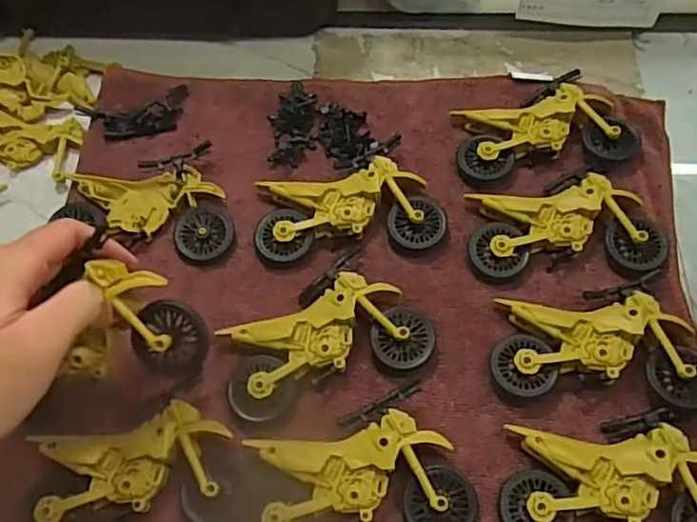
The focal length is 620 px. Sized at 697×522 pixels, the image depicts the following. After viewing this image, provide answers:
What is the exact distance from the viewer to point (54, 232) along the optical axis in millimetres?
277

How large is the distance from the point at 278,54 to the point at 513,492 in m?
0.342

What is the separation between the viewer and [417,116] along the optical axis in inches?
16.91

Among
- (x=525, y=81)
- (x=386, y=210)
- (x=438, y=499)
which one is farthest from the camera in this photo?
(x=525, y=81)

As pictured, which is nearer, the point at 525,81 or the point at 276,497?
the point at 276,497

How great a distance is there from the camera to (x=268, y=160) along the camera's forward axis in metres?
0.410

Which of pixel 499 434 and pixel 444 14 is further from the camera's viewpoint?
pixel 444 14

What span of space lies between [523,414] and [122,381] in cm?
22.0

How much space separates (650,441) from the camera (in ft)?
1.046

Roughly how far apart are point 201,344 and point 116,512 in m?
0.103

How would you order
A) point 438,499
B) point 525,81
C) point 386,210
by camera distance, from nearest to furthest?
point 438,499 < point 386,210 < point 525,81

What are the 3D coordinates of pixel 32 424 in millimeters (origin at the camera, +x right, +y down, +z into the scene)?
(-168, 87, 327)

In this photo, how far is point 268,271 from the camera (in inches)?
15.07

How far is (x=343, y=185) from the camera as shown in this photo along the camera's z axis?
0.389 meters

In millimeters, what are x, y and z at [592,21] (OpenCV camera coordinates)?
(177, -174, 447)

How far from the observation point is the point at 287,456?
31.9cm

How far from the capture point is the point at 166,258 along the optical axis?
38.7 centimetres

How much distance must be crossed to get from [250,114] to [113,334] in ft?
0.634

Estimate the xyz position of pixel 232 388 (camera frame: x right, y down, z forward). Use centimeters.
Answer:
(-6.4, 7.1, 34.2)

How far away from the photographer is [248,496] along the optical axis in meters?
0.322

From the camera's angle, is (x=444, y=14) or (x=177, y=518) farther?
(x=444, y=14)

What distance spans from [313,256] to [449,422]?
128mm

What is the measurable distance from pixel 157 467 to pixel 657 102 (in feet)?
1.319
